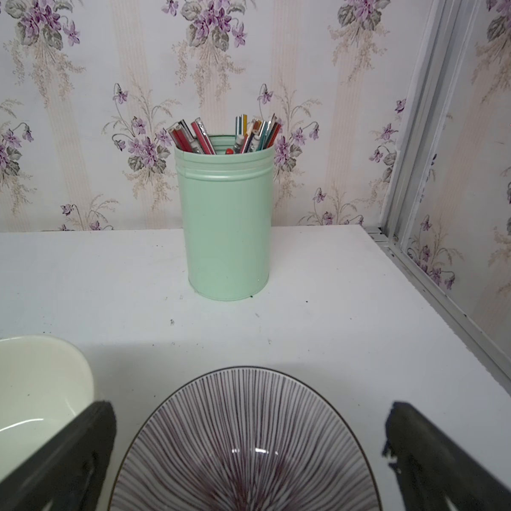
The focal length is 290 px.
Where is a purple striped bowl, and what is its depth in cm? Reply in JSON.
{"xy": [244, 464], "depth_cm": 16.7}
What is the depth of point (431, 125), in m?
0.443
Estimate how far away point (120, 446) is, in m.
0.206
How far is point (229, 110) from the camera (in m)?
0.445
